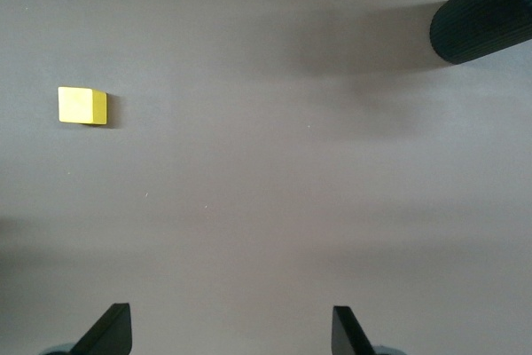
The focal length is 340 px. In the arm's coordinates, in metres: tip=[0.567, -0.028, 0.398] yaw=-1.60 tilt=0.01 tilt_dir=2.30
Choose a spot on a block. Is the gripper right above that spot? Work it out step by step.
Block: at (82, 106)
Going straight down, the gripper lands at: (250, 196)
Error right in the picture: about -0.236 m
Error up in the picture: about 0.139 m
Picture right, in the arm's axes = (cos(yaw), sin(yaw)) = (cos(-1.60), sin(-1.60)) = (-0.029, -1.000)
Picture up, in the arm's axes = (-sin(yaw), cos(yaw)) = (1.000, -0.029)
Move = error right * picture right + error up * picture up = -0.236 * (-0.029, -1.000) + 0.139 * (1.000, -0.029) = (0.146, 0.232) m
Target = tip + move = (0.567, -0.028) + (0.146, 0.232) = (0.713, 0.204) m
Distance to move = sqrt(0.146^2 + 0.232^2) = 0.274 m
Lined up (within 0.02 m)? 0.274 >= 0.02, so no
